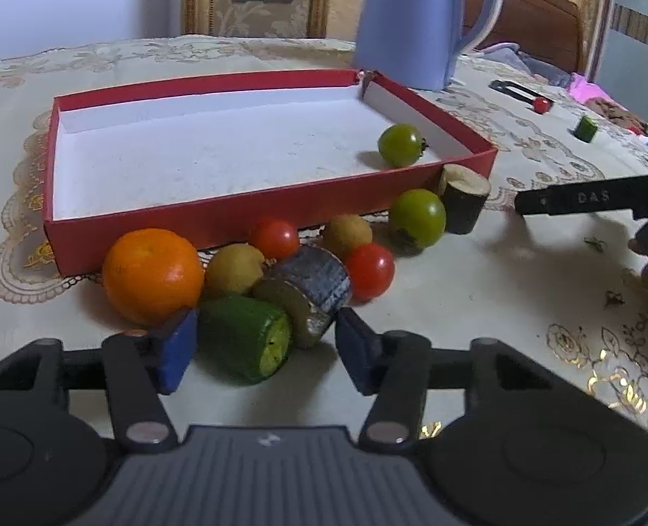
Input: Need depth of the dark stub located at (464, 197) from the camera. In cm, please.
Output: 24.0
Input: Need depth of the red box located at (225, 209) from the camera. In cm, please.
Output: 19.4
Input: Need depth of the point at (443, 28) from the camera. In cm, please.
Output: 46.6
Input: Need depth of the green tomato located at (417, 212) from the camera. In cm, please.
Output: 22.2
Input: Need depth of the point at (260, 276) from the camera. In cm, please.
Output: 16.5
Input: Need depth of the point at (496, 48) from the camera. In cm, please.
Output: 131.0
Input: Quick one: depth of the point at (619, 149), in cm?
Output: 51.1
Input: Find the distance between the point at (320, 224) and the camera. In cm, please.
Output: 23.9
